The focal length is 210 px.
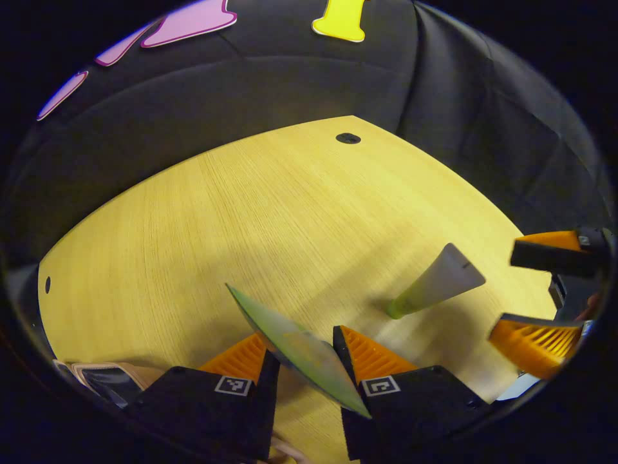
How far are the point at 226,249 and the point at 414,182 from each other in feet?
1.104

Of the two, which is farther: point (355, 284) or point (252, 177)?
point (252, 177)

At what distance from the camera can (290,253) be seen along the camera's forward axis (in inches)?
9.57

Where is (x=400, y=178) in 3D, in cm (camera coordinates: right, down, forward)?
(16.6, -11.0, 33.7)

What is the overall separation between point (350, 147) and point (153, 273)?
1.433 ft

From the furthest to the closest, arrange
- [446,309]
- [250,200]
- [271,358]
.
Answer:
[250,200], [446,309], [271,358]

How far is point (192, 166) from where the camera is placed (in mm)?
351

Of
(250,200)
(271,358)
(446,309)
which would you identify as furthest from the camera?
(250,200)

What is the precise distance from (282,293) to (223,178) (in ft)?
0.807

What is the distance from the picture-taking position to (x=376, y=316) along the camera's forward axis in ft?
0.642

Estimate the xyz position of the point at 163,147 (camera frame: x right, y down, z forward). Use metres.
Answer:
(-0.287, -0.192, 0.299)

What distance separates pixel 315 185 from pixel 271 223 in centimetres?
10.1

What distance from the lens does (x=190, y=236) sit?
250 mm

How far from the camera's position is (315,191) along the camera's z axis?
0.304m

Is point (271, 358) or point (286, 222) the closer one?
point (271, 358)

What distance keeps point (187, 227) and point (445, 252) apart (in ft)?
0.992

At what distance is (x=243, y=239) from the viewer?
25.1 cm

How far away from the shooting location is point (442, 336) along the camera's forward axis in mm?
176

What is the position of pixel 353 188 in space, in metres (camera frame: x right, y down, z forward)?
(0.069, -0.078, 0.312)

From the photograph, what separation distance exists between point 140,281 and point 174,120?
0.318m

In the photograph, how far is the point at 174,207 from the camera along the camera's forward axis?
11.19 inches

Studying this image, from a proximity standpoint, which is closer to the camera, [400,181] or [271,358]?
[271,358]

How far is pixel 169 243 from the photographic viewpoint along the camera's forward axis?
0.245 meters
